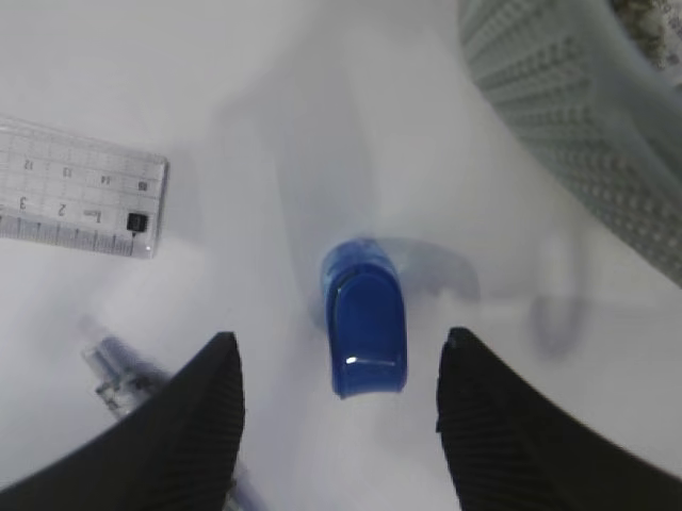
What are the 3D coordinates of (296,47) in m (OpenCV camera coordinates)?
(-0.013, -0.053, 0.149)

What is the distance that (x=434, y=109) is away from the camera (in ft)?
0.504

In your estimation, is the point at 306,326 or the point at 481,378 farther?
the point at 306,326

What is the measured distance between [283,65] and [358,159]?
0.034m

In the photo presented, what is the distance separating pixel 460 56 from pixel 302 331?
9.4 cm

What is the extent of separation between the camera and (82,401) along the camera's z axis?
15.9cm

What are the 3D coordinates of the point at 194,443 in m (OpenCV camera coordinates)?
(-0.023, 0.033, 0.083)

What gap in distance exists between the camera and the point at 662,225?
0.303ft

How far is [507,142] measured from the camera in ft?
0.513

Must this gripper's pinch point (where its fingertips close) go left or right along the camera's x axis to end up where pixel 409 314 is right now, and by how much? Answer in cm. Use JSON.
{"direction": "right", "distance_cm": 2.2}

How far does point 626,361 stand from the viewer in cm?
16.7

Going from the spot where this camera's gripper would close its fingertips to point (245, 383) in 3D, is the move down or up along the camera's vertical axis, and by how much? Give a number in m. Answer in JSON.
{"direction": "down", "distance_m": 0.020}

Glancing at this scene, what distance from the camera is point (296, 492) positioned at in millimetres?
166

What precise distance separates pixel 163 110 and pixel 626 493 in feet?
0.454

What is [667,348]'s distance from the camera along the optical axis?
167 millimetres

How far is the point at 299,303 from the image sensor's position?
159 mm

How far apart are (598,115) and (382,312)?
6.7 centimetres

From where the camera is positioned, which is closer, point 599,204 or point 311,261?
point 599,204

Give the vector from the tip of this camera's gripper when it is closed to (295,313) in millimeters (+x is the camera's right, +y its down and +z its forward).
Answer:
(-13, -2, 38)

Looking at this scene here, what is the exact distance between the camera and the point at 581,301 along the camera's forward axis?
0.164 metres

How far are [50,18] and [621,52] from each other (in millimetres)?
145

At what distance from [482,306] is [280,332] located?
0.063m

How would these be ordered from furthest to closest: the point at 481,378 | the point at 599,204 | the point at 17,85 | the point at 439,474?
the point at 439,474 → the point at 17,85 → the point at 599,204 → the point at 481,378

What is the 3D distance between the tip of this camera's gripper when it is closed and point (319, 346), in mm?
41

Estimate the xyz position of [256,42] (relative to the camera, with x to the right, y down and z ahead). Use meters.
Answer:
(-0.025, -0.055, 0.148)

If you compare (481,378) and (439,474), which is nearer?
(481,378)

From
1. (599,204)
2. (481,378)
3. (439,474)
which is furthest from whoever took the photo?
(439,474)
